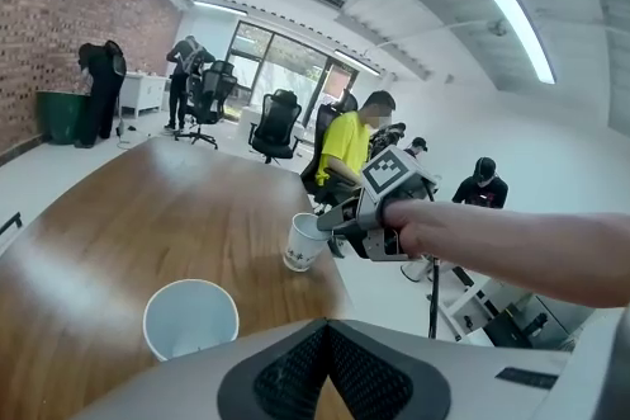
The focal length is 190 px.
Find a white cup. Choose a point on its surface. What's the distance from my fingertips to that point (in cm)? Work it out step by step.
Where the fingertips would meet: pixel (341, 307), depth ≈ 11.0 cm
White cup: pixel (304, 244), depth ≈ 31.5 cm
Forward = object depth − fingertip depth = 31.5 − 11.0 = 20.5 cm
Right of the fingertips ≈ -4.7 cm
Down from the fingertips ≈ -1.3 cm
Total distance = √(forward² + right² + down²) = √(20.5² + (-4.7)² + (-1.3)²) = 21.1 cm
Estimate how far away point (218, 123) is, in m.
3.672
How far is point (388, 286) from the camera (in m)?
1.665
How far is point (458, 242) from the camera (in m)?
0.176
